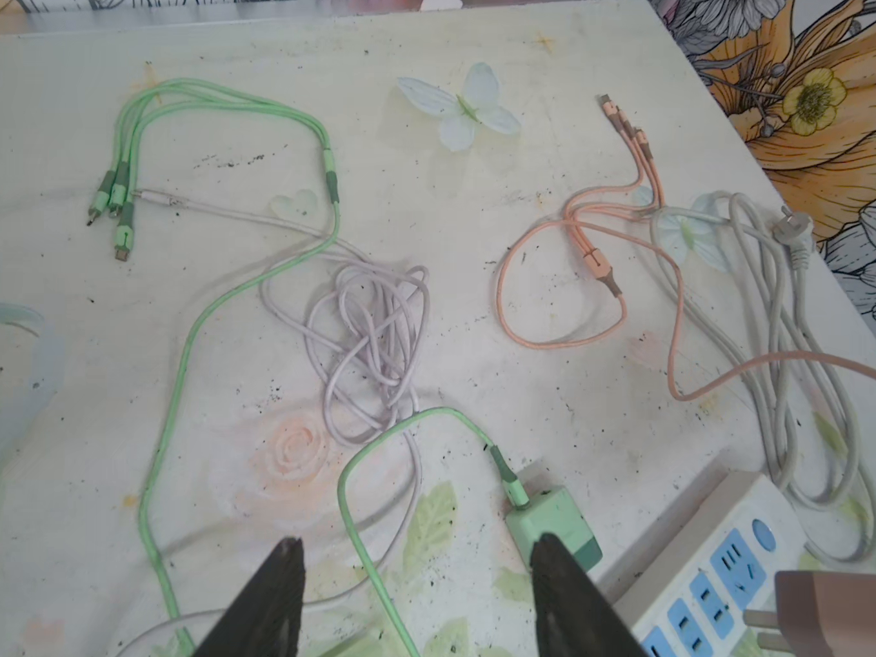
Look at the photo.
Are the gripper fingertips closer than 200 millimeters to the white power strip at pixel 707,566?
No.

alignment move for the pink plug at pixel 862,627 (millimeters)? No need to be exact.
150 millimeters to the right, then 66 millimeters down.

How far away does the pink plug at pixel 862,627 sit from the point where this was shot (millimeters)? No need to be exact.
147 millimeters.

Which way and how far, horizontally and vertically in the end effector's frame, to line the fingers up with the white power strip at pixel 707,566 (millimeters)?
187 millimeters to the right, then 172 millimeters down.

